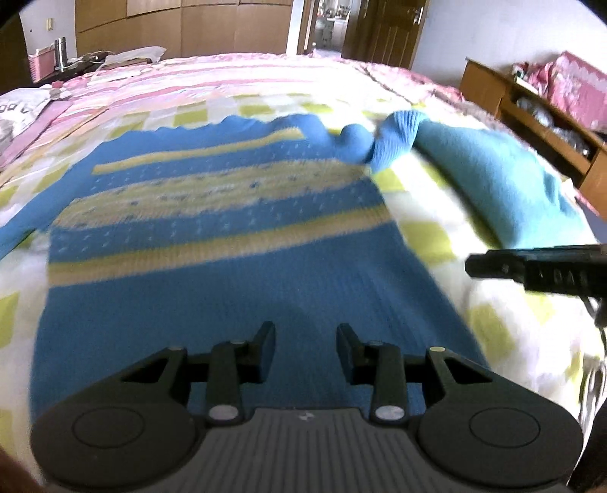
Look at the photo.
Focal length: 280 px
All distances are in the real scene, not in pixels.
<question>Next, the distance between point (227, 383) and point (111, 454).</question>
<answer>4.0 centimeters</answer>
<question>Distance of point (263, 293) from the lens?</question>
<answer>20.2 centimeters</answer>
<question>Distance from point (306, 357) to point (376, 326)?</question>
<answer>5.6 centimeters</answer>
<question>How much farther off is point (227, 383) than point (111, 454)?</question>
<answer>3.5 centimeters</answer>
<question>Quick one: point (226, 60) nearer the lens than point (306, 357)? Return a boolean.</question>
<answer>false</answer>
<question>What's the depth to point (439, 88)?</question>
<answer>97.9 centimeters</answer>
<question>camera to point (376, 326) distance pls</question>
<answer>19.5 centimeters</answer>
